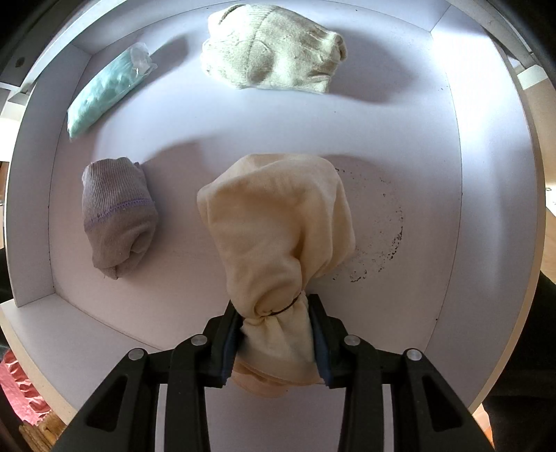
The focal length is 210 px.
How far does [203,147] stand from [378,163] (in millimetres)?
237

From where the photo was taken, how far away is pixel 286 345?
0.271ft

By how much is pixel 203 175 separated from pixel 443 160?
0.358 metres

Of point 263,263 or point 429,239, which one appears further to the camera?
point 429,239

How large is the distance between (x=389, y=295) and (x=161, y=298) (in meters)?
0.332

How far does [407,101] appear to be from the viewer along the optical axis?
23.1 centimetres

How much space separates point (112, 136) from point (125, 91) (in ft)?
0.291

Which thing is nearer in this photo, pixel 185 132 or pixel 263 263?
pixel 263 263

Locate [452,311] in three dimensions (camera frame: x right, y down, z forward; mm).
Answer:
(303, 123, 256)

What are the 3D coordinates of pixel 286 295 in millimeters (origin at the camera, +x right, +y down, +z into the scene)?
(5, 23, 87)

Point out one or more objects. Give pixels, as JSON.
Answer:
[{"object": "drawer", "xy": [487, 174]}]

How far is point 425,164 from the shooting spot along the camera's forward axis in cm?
24.2

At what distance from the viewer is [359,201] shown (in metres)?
0.255

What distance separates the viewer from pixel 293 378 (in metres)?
0.081

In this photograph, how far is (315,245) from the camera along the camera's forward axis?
9.2cm

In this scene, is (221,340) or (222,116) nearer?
(221,340)

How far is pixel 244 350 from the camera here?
85 millimetres

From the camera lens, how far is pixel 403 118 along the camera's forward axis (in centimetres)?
23.6
